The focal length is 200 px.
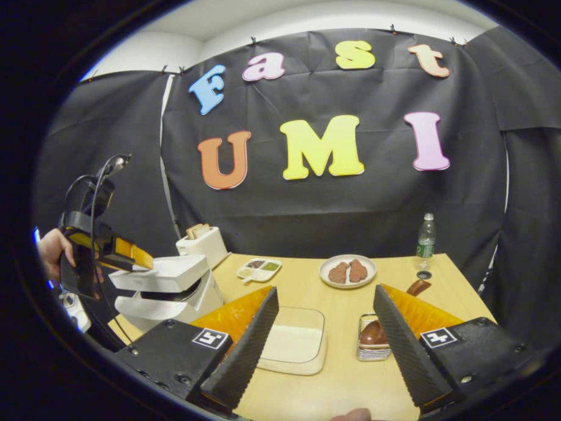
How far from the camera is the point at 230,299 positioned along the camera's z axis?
577 millimetres

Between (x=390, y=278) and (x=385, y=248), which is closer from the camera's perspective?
(x=390, y=278)

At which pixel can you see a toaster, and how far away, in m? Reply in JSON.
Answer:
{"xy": [200, 240], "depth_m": 0.762}

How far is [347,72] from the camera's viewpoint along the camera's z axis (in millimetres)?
710

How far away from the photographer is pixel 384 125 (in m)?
0.71

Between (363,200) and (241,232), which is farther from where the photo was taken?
(241,232)

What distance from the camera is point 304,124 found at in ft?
2.73

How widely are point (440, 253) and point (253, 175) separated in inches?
38.72

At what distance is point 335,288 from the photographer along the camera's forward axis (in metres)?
0.56

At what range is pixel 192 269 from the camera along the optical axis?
15.66 inches

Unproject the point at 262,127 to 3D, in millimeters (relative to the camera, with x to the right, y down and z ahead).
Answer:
(-107, -451, 882)

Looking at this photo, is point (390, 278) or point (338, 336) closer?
point (338, 336)

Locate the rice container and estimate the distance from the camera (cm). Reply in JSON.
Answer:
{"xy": [295, 343], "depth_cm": 34.5}

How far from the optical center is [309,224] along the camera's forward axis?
871 millimetres

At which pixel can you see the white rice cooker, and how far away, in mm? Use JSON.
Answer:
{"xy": [167, 286], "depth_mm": 336}

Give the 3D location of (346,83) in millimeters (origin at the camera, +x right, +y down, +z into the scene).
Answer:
(272, -703, 729)

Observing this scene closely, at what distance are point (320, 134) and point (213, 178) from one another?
1.914 ft

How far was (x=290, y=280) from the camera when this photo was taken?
25.86 inches

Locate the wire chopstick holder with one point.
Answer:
(373, 350)

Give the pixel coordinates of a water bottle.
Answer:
(425,237)

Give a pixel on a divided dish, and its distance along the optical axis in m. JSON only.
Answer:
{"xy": [259, 268], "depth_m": 0.757}

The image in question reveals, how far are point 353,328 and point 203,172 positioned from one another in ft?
3.28

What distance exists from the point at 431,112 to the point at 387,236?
711mm
